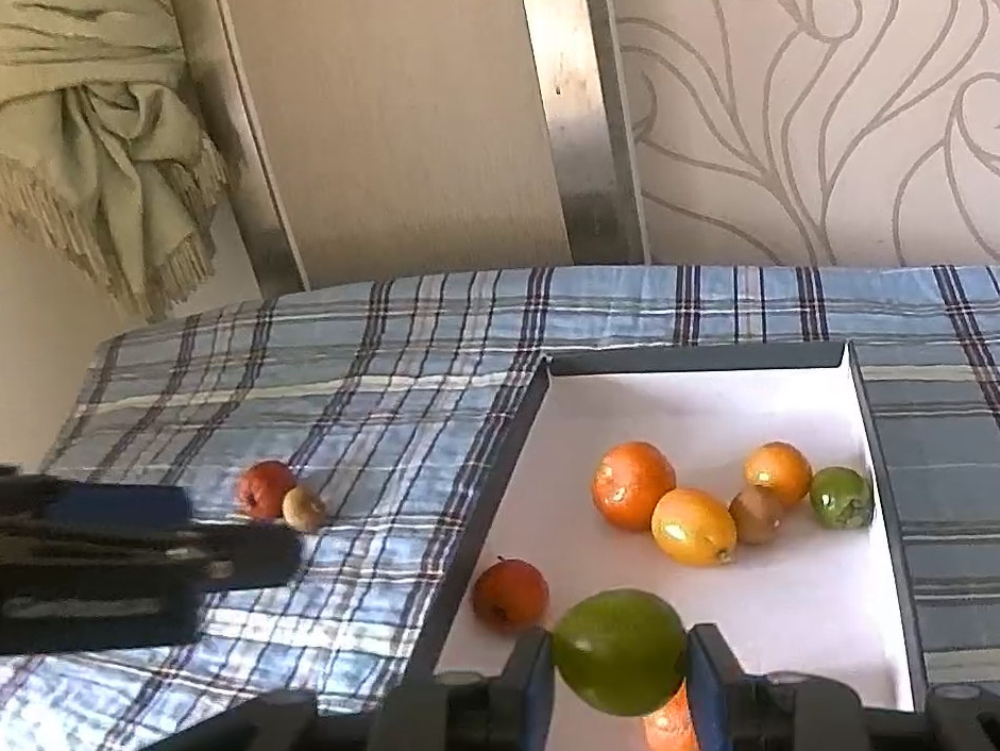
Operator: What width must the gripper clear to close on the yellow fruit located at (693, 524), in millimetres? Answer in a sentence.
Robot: The true width of the yellow fruit located at (693, 524) is 36 mm.
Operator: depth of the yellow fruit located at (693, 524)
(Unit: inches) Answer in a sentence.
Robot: The camera sees the yellow fruit located at (693, 524) at a depth of 12.8 in.
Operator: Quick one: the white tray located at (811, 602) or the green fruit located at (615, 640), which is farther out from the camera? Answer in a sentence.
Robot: Looking at the green fruit located at (615, 640) and the white tray located at (811, 602), the one further back is the white tray.
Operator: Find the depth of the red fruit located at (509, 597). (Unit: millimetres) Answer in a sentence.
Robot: In camera coordinates, the red fruit located at (509, 597) has a depth of 311 mm.
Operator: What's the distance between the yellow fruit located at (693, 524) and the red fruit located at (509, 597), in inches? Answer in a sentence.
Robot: As the crow flies, the yellow fruit located at (693, 524) to the red fruit located at (509, 597) is 3.2 in.
